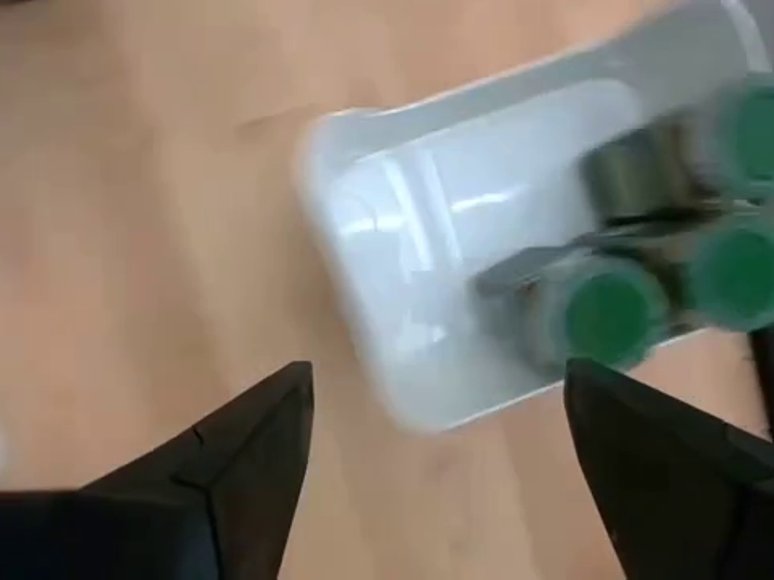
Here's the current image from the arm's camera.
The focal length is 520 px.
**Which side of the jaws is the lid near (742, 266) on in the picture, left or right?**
right

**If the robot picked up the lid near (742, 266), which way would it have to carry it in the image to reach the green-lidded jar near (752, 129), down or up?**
up

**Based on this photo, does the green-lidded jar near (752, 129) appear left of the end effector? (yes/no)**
no

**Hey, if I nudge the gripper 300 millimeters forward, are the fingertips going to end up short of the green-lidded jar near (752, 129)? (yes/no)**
no

